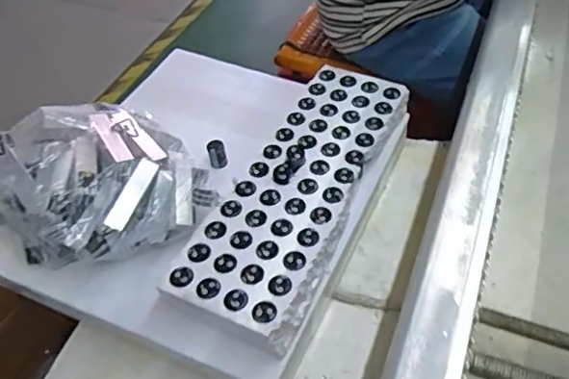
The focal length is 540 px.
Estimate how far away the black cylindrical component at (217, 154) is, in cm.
68.6
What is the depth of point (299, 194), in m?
0.616
